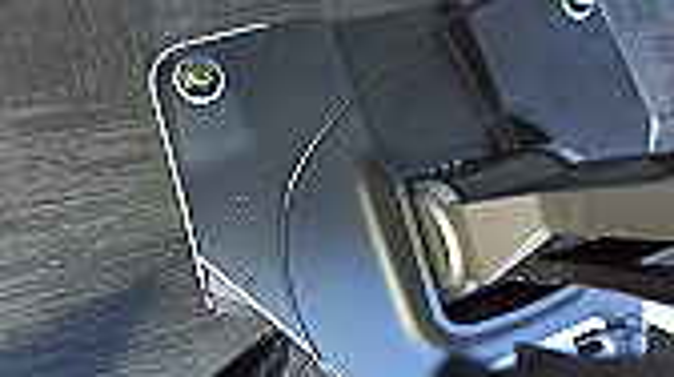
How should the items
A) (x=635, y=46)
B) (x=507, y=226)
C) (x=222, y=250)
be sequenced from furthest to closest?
(x=635, y=46), (x=222, y=250), (x=507, y=226)

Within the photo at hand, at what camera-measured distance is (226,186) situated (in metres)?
0.40

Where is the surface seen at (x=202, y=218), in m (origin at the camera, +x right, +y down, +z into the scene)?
(-0.142, 0.022, 0.394)

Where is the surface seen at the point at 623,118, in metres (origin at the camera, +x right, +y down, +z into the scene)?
(0.425, -0.117, 0.521)

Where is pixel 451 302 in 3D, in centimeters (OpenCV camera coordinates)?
(14.4, 12.7, 43.5)

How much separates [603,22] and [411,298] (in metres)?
0.52

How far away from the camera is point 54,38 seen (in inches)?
24.46

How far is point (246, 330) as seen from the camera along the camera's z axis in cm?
68.1

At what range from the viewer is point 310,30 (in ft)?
1.51

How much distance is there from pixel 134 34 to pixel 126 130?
0.18 metres

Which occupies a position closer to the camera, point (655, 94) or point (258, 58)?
point (258, 58)

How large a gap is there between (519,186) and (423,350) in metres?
0.21

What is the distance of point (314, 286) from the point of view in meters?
0.40

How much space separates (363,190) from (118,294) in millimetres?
497

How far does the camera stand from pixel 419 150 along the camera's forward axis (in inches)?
18.88

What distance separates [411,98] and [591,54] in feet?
0.94

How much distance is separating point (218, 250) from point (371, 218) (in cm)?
17.3

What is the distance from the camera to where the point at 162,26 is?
2.212 feet

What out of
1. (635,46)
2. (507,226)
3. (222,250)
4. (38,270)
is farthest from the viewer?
(635,46)

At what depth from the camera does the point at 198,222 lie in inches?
15.47

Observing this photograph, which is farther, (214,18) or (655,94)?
(655,94)

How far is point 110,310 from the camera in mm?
627
